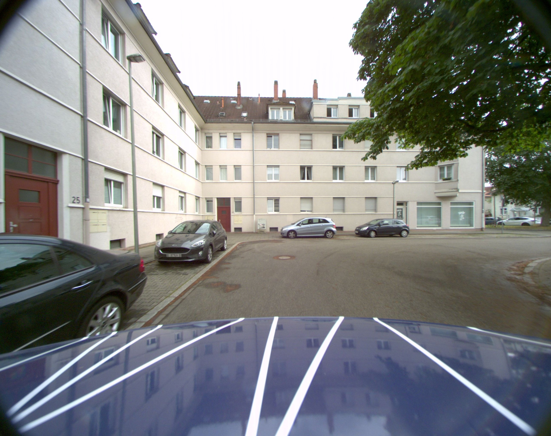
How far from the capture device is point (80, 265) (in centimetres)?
225

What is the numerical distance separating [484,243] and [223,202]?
812 inches

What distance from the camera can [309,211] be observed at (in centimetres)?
1841

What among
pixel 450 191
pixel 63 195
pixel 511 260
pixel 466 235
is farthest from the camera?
pixel 450 191

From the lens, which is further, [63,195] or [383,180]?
[383,180]

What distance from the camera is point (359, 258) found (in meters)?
7.46

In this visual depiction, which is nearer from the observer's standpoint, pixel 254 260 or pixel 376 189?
pixel 254 260

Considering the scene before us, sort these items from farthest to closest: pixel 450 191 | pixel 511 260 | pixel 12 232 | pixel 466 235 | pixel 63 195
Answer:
pixel 450 191
pixel 466 235
pixel 511 260
pixel 63 195
pixel 12 232

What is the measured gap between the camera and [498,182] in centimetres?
2323

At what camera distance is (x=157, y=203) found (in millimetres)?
11300

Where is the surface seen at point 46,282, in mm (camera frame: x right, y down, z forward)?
(-2248, 607, 1893)

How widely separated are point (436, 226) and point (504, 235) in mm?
4380

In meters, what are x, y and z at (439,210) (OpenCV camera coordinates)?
(16.07, -0.96, 19.04)

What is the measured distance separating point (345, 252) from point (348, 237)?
6.77 m

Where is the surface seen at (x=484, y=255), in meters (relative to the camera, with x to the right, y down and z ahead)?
(8.96, 1.51, 8.32)

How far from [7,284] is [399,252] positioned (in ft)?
34.9

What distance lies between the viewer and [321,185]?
59.8 feet

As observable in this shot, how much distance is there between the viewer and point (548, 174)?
2023 centimetres

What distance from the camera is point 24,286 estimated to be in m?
1.94

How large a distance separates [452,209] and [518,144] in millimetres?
12532

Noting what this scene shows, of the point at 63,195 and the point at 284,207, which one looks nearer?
the point at 63,195

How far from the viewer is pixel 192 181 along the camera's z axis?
1567cm

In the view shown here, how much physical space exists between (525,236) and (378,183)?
1128cm
